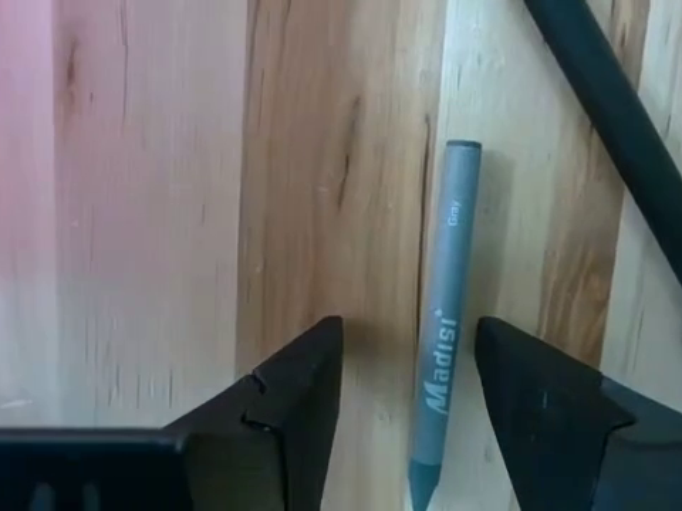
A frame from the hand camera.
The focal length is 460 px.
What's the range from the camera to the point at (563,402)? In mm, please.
about 66 mm
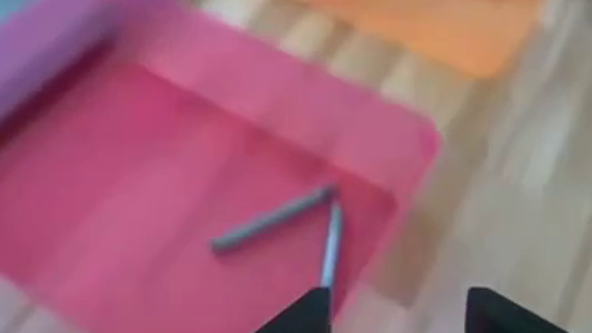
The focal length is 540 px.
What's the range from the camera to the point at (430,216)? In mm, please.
about 338 mm
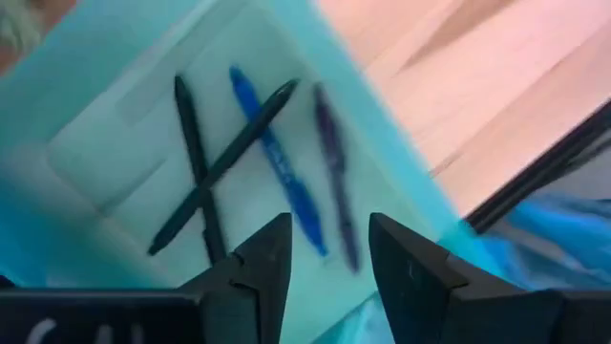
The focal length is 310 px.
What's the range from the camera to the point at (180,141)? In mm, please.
about 202 mm
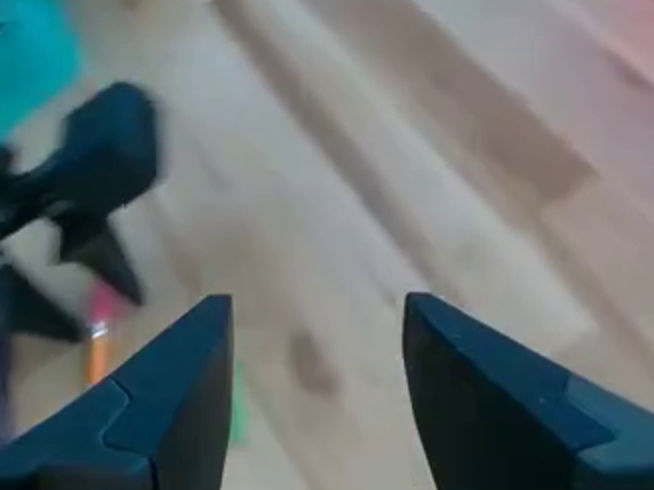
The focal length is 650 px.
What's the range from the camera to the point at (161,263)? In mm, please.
about 341 mm
